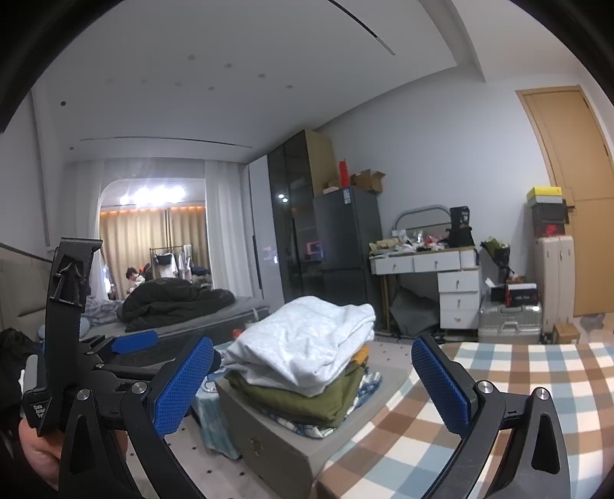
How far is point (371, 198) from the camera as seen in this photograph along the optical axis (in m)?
2.38

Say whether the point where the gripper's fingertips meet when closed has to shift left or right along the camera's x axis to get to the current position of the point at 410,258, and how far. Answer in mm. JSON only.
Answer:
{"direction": "right", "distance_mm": 820}

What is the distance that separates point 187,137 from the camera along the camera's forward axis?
2.38 meters

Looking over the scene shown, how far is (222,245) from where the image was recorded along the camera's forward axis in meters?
3.20

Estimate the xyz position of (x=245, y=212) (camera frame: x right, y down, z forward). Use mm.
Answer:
(-983, -803, 3421)

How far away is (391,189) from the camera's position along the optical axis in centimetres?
232.3

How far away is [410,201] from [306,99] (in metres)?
1.56

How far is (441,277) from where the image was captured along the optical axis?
5.465 feet

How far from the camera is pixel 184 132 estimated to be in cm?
225.1

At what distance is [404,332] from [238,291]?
7.686 ft

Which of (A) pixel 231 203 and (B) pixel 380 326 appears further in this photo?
(A) pixel 231 203

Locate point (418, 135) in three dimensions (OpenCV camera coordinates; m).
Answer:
(1.114, -1.343, 2.004)

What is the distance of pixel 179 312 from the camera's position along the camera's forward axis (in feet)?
4.78

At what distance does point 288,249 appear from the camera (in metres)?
2.97

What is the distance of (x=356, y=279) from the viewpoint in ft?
7.35

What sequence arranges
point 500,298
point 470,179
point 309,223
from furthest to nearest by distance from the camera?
1. point 309,223
2. point 470,179
3. point 500,298

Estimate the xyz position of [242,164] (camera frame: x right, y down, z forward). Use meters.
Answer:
(-1.107, -1.621, 3.468)

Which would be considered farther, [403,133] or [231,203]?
[231,203]

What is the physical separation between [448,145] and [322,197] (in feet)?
4.72

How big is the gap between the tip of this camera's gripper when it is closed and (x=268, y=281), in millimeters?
3167

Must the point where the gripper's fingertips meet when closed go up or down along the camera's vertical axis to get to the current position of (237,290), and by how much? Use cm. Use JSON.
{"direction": "down", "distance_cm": 33.2}

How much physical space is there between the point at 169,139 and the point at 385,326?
332.0 centimetres

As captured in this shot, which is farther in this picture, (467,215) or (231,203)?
(231,203)

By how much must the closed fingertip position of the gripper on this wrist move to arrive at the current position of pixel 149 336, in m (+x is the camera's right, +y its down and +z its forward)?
(-0.232, 0.064, 0.140)

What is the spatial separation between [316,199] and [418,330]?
1665 millimetres

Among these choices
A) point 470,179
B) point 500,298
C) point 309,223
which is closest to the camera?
point 500,298

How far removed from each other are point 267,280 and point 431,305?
84.91 inches
